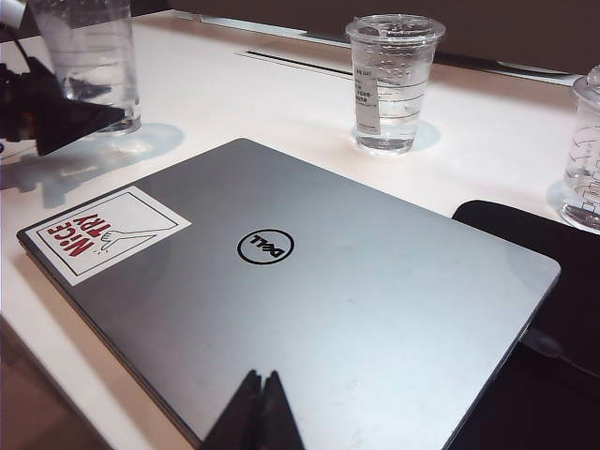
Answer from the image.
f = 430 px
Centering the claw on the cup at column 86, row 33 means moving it 18.2 centimetres left and 3.0 centimetres up.
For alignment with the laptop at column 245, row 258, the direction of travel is left.
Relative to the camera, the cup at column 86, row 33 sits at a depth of 36.0 centimetres.
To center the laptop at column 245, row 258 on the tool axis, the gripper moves 3.5 centimetres left and 8.9 centimetres down.
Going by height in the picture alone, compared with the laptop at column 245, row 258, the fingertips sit lower.
